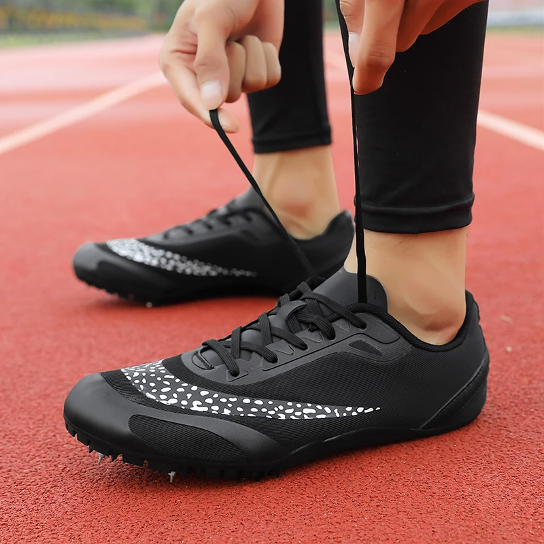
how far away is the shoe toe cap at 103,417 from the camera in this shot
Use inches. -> 27.8 inches.
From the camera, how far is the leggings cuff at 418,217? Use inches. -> 29.1 inches.
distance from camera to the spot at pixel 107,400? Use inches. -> 28.2 inches.
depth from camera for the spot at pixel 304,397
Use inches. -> 28.9 inches.
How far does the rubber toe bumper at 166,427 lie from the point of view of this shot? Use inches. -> 27.9 inches.
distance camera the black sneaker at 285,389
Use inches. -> 28.9 inches.
